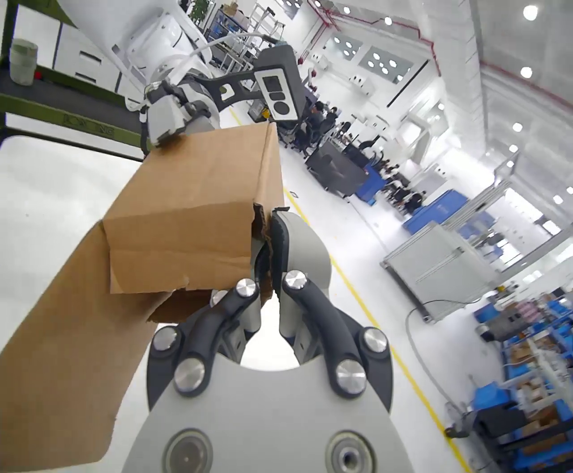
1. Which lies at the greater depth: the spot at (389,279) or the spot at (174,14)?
the spot at (389,279)
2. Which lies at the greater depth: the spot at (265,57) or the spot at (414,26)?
the spot at (414,26)
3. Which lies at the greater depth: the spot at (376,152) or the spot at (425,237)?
the spot at (376,152)
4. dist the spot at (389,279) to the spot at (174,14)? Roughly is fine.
3.1 m
